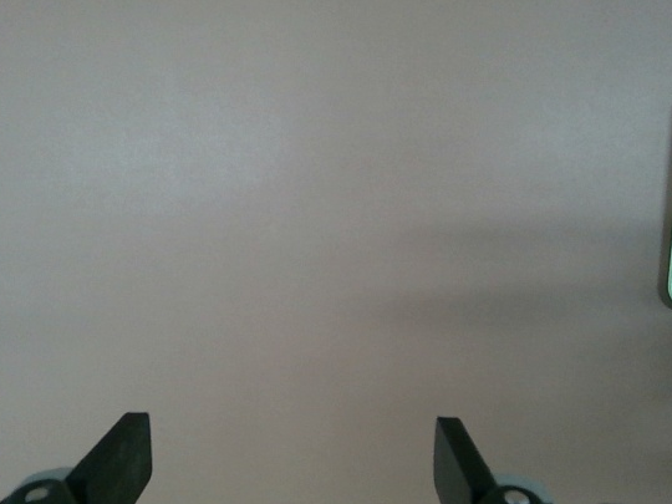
I want to know how far point (364,461) is from the camera. Answer in cm. Just the number.
Answer:
62.2
I want to know how far point (359,329) is from the camera. Answer in cm. Just the number.
Answer:
59.9
I want to know how far point (483,59) is from the camera. Answer in cm. Just the number.
Answer:
56.0
I want to know how far point (315,462) is from the camera. Answer in cm. Just the number.
Answer:
62.3
I want to know how far point (270,427) is from the camera. Answer in cm. Just the number.
Answer:
61.7
